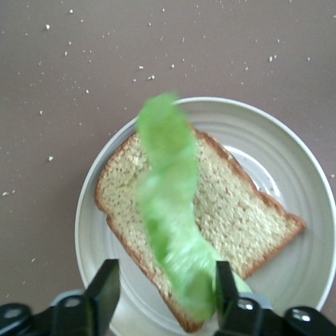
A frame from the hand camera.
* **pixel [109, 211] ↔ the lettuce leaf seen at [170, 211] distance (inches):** 3.2
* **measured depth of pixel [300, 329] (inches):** 3.8
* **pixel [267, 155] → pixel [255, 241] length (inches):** 2.5
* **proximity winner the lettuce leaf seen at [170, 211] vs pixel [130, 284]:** lettuce leaf seen at [170, 211]
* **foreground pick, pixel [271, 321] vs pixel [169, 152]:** pixel [271, 321]
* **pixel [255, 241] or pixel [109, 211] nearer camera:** pixel [255, 241]
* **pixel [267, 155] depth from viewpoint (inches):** 9.0
